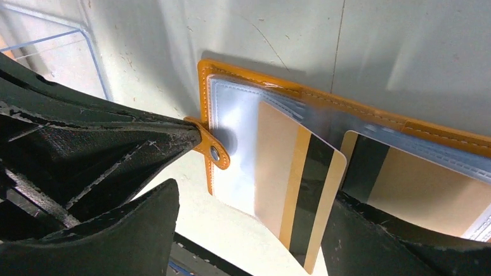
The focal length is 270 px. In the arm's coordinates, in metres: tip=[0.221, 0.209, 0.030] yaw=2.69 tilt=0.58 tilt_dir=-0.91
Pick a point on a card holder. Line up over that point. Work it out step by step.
Card holder: at (368, 113)
Where the gripper would land: (256, 171)
Error right in the image ≈ 0.049 m
Error up in the image ≈ 0.049 m
Image right, in the arm's axes = (cos(yaw), sin(yaw)) = (cos(2.69), sin(2.69)) = (-0.900, 0.436)
Image up, in the arm's axes = (-sin(yaw), cos(yaw)) = (-0.436, -0.900)
Move = error right * image right + error up * image up = 0.049 * (-0.900, 0.436) + 0.049 * (-0.436, -0.900) = (-0.065, -0.023) m
New position = tip + move = (0.221, 0.209) + (-0.065, -0.023) = (0.156, 0.186) m
Distance to move = sqrt((-0.065)^2 + (-0.023)^2) = 0.069 m
Lined up to begin with (within 0.02 m)? 0.069 >= 0.02, so no
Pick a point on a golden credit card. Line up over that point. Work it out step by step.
Golden credit card: at (295, 183)
Where the gripper would land: (256, 171)
Error right in the image ≈ 0.027 m
Error up in the image ≈ 0.011 m, after correcting for the viewing angle (in raw pixels, the point is below the landing spot)
Image right, in the arm's axes = (cos(yaw), sin(yaw)) = (cos(2.69), sin(2.69)) = (-0.900, 0.436)
Image up, in the arm's axes = (-sin(yaw), cos(yaw)) = (-0.436, -0.900)
Move = error right * image right + error up * image up = 0.027 * (-0.900, 0.436) + 0.011 * (-0.436, -0.900) = (-0.029, 0.002) m
New position = tip + move = (0.221, 0.209) + (-0.029, 0.002) = (0.192, 0.211) m
Distance to move = sqrt((-0.029)^2 + 0.002^2) = 0.029 m
Lined up to begin with (within 0.02 m)? 0.029 >= 0.02, so no
